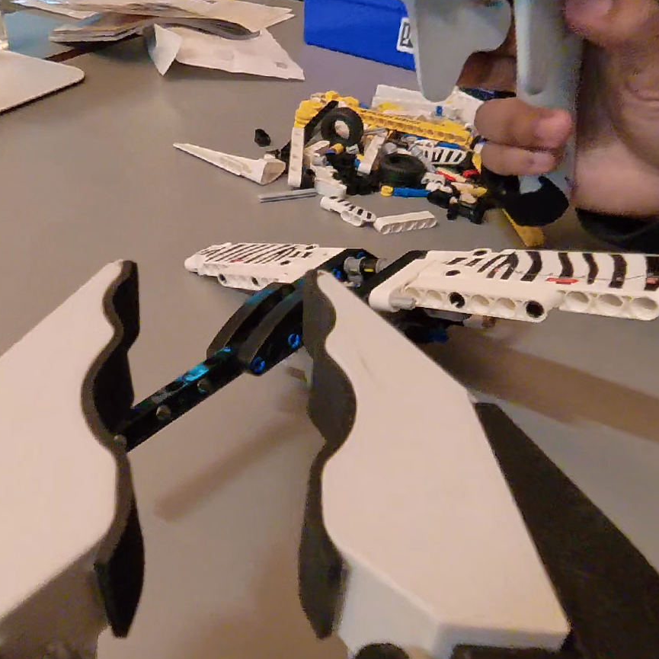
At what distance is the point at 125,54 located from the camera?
593 mm

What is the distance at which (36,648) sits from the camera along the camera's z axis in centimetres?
5.9

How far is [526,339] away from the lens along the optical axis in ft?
1.027

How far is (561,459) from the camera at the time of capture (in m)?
0.254

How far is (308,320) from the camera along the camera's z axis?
132 millimetres

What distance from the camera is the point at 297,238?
0.358 m
